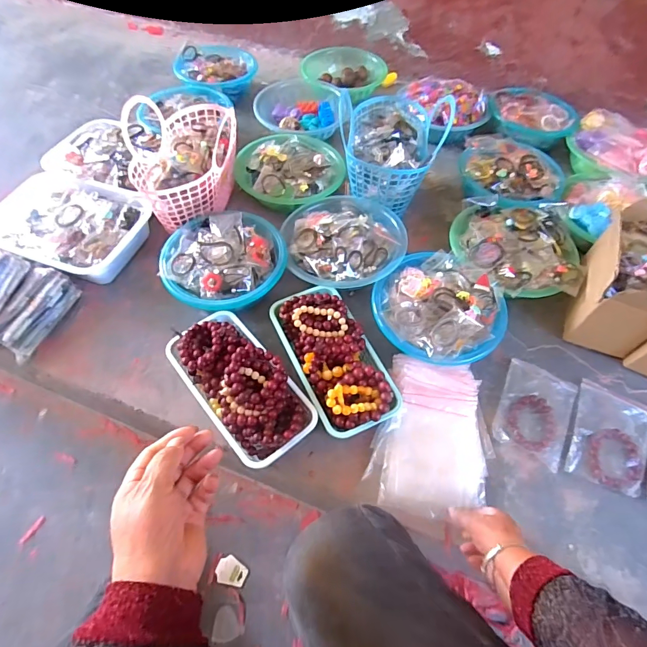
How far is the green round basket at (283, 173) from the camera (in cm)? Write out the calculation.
Endpoints: (233, 172), (346, 172)
Real size ≈ 25.1 cm
Size in pixels = 346 - 233 = 113 px
Focal length ≈ 410 px
Distance from the camera = focal length × real size / size in pixels = 410 × 25.1 / 113 = 91.1 cm
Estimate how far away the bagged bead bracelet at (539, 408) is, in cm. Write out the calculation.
Endpoints: (512, 359), (556, 472)
Real size ≈ 20.3 cm
Size in pixels = √((556 - 512)² + (472 - 359)²) = 121 px
Distance from the camera = focal length × real size / size in pixels = 410 × 20.3 / 121 = 68.8 cm
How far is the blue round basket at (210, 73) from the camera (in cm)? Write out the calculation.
Endpoints: (178, 53), (252, 82)
Real size ≈ 22.1 cm
Size in pixels = √((252 - 178)² + (82 - 53)²) = 79 px
Distance from the camera = focal length × real size / size in pixels = 410 × 22.1 / 79 = 114.7 cm
